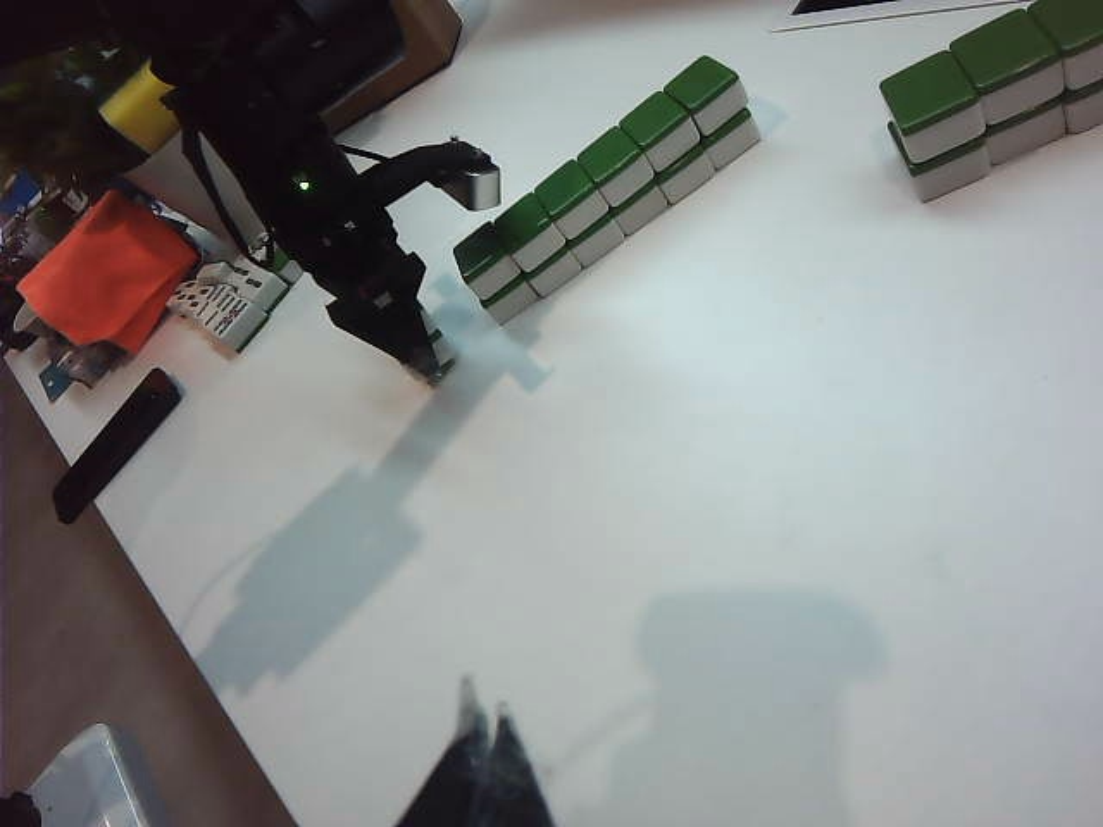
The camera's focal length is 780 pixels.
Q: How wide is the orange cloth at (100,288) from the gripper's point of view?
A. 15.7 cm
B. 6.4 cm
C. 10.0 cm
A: A
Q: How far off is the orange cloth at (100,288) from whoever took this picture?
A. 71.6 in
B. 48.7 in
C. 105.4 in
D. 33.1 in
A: D
